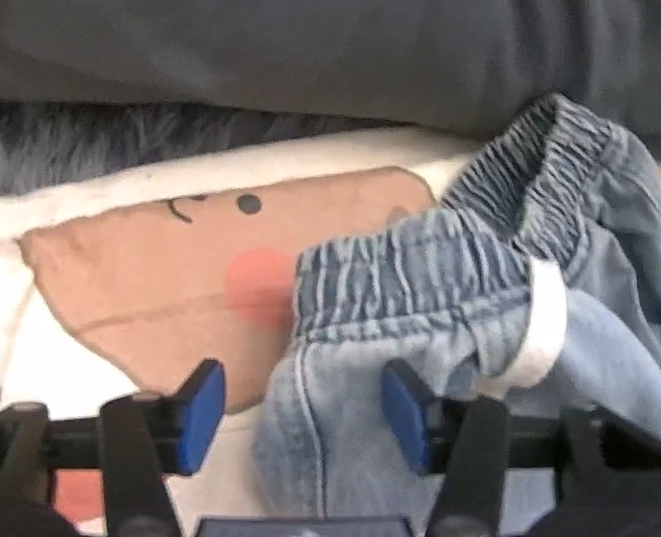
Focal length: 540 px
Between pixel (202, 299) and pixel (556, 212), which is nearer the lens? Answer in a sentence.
From the camera's viewpoint, the closer of pixel (556, 212) and pixel (202, 299) is pixel (202, 299).
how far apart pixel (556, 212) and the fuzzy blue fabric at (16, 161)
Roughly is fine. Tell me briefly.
Straight-line distance, pixel (556, 212) to the fuzzy blue fabric at (16, 161): 26cm.
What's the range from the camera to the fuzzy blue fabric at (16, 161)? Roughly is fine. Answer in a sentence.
In camera coordinates, the fuzzy blue fabric at (16, 161) has a depth of 20cm.
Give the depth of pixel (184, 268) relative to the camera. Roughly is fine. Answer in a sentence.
Pixel (184, 268) has a depth from the camera of 21cm.
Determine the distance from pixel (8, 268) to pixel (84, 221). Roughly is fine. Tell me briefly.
Straight-line distance, pixel (8, 268) to pixel (84, 221): 4cm.
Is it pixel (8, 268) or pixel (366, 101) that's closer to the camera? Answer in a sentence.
Looking at pixel (8, 268) and pixel (366, 101), what sits nearer the lens is pixel (8, 268).
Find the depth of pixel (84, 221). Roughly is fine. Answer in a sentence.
From the look of it, pixel (84, 221) is 20cm from the camera.
